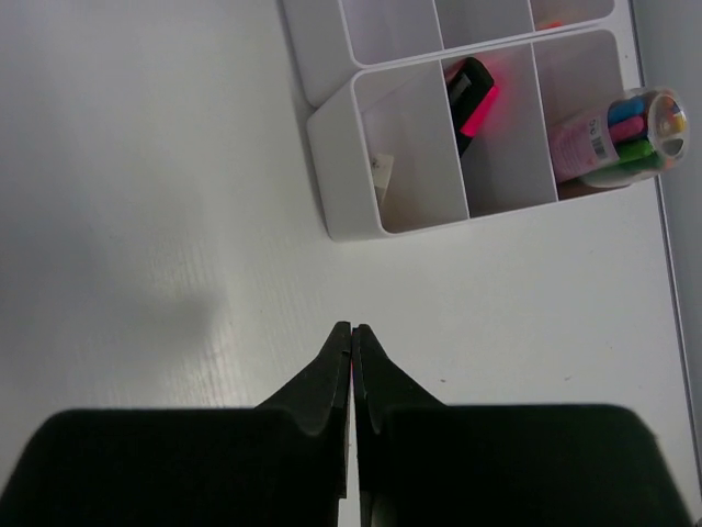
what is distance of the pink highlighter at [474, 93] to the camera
I'd estimate 24.5 centimeters.
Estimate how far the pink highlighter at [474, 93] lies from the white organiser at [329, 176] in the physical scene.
Around 10.1 centimeters.
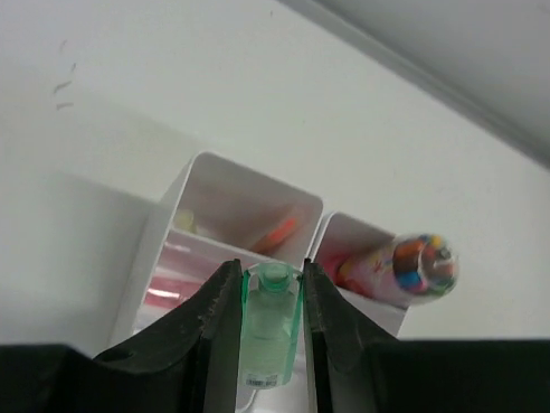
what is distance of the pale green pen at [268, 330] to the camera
I'd estimate 14.6 centimeters.
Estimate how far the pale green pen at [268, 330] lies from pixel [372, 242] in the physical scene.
Around 19.9 centimeters.
